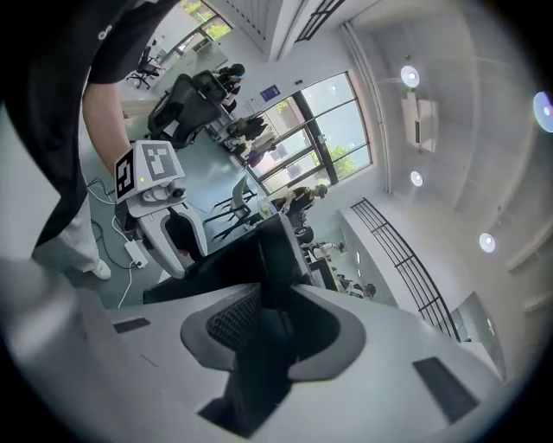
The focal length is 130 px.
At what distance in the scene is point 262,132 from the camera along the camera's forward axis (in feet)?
10.755

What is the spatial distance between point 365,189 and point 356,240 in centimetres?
215.5

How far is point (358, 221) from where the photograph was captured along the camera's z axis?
15.319ft

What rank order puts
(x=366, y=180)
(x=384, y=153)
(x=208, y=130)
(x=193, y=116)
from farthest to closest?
1. (x=366, y=180)
2. (x=384, y=153)
3. (x=208, y=130)
4. (x=193, y=116)

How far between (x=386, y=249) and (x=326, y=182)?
3.292 m

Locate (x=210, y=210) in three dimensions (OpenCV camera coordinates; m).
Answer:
(-0.995, -0.154, 1.887)

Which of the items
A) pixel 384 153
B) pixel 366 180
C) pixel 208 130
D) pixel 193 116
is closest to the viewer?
pixel 193 116

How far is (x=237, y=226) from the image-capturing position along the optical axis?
5.565ft

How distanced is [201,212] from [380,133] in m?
5.807

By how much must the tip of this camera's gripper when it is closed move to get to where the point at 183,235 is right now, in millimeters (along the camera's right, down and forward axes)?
(-169, -24, 115)

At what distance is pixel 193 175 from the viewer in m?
1.879

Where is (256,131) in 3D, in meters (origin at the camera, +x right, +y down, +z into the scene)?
(-0.529, -2.502, 3.219)

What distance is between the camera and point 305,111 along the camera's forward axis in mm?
3255

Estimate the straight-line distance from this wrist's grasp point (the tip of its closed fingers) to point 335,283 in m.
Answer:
0.202

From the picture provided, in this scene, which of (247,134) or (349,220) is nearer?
(247,134)

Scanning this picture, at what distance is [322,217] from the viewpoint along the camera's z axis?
17.791 ft

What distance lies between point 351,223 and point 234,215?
14.840 ft

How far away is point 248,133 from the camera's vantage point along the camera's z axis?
10.577 ft

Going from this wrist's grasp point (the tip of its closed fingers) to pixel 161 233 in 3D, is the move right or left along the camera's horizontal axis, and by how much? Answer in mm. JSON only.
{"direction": "left", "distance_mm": 156}

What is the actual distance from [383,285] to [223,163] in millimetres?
5761

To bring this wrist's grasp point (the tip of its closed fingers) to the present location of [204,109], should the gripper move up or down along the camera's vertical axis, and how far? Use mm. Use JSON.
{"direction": "up", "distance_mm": 1089}

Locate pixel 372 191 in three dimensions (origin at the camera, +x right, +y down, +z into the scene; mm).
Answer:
(4173, -1241, 4765)

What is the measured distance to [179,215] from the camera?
0.202 meters

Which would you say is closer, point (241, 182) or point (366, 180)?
point (241, 182)

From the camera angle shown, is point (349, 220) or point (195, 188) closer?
point (195, 188)

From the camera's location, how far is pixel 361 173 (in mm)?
4324

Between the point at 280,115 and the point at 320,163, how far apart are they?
2171 millimetres
